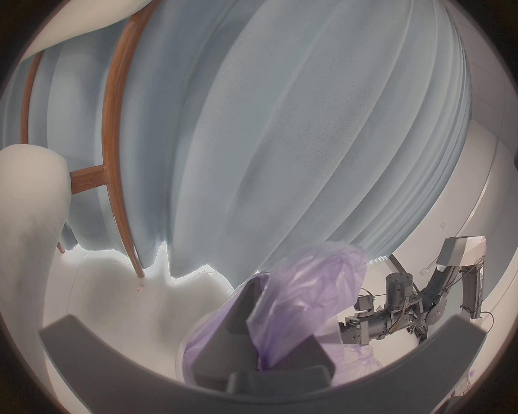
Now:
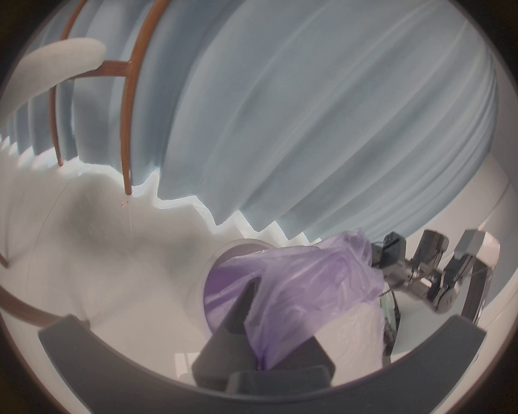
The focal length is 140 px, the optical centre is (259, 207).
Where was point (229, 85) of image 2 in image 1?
[225, 170]
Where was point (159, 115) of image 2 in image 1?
[155, 205]
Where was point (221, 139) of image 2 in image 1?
[224, 214]
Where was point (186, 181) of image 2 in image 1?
[197, 256]
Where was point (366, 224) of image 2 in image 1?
[375, 240]
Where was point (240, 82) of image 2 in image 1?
[236, 162]
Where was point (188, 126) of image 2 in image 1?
[191, 219]
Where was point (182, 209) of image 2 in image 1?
[197, 279]
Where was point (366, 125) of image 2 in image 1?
[368, 172]
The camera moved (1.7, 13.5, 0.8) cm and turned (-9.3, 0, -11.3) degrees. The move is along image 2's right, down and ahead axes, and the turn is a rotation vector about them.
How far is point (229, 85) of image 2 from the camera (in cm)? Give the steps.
Match in image 1: (225, 170)
Lens distortion: too large to triangulate
Estimated depth ≈ 23.3 cm
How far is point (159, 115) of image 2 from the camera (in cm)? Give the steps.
Match in image 1: (155, 205)
Lens distortion: too large to triangulate
Estimated depth ≈ 26.8 cm
